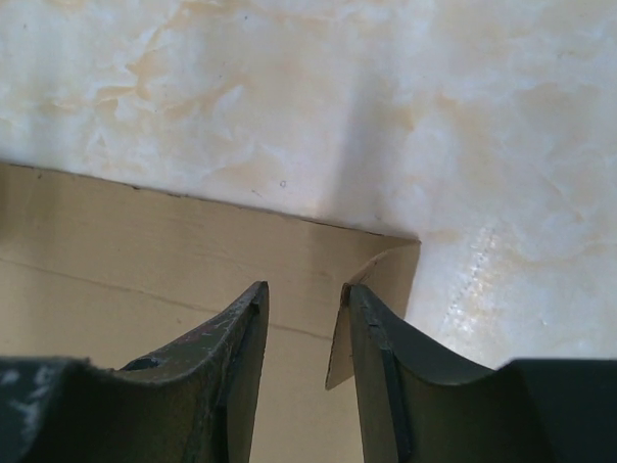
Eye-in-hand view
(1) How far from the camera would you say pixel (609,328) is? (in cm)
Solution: 18.0
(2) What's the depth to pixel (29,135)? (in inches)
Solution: 8.6
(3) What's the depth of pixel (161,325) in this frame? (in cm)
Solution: 22.6
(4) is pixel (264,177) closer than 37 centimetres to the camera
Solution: yes
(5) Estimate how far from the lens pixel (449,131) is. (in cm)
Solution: 17.7
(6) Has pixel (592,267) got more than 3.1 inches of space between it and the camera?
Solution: yes
